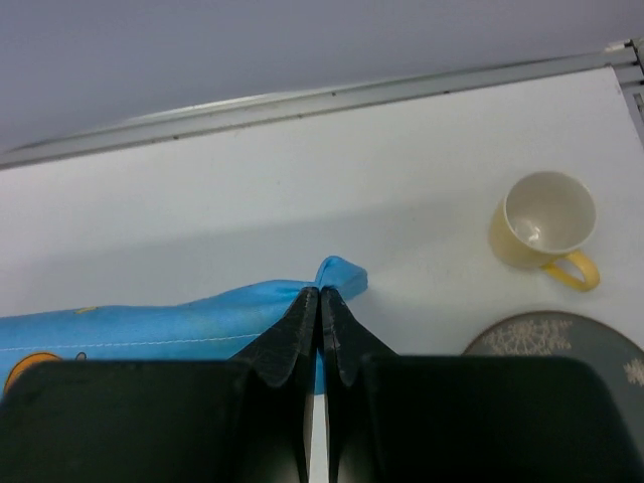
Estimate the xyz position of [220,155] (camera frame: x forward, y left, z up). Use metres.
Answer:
(0.541, 0.133, 0.115)

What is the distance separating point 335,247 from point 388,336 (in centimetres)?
12.1

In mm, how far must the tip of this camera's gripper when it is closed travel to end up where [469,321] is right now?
335

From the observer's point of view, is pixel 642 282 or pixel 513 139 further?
pixel 513 139

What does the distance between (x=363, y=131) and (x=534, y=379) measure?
0.511 meters

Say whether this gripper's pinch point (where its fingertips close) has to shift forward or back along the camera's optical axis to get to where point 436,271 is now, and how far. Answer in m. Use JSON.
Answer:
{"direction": "forward", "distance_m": 0.304}

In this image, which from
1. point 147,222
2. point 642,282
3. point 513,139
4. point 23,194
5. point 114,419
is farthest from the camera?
point 23,194

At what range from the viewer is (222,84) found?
51.3 cm

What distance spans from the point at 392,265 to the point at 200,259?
9.41 inches

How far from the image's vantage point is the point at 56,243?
0.541 m

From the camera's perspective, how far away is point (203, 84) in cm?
51.0

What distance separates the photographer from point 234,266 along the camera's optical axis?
492 mm

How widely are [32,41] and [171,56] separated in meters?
0.140

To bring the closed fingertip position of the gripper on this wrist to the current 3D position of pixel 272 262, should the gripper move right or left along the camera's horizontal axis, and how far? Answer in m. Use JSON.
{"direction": "left", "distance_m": 0.057}

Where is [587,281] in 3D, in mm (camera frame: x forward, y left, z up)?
(350, -240, -37)

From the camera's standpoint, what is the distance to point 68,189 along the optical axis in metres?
0.564

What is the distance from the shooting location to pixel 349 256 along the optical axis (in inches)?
18.64

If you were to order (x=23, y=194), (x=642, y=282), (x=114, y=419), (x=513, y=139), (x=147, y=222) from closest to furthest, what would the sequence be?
(x=114, y=419) < (x=642, y=282) < (x=513, y=139) < (x=147, y=222) < (x=23, y=194)

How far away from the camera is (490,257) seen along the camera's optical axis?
44.8cm

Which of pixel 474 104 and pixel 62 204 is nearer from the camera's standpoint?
pixel 474 104

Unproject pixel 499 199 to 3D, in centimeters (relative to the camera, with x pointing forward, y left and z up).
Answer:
(46.5, -21.3, 4.7)

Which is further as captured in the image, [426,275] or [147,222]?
[147,222]

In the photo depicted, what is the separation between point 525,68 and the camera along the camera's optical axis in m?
0.515

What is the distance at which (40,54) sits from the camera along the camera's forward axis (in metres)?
0.436

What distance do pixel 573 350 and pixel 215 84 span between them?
1.694 feet

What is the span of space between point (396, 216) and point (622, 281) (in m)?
0.249

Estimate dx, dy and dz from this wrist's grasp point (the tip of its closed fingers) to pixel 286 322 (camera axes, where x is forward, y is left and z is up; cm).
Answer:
(-4.4, 0.9, -0.1)
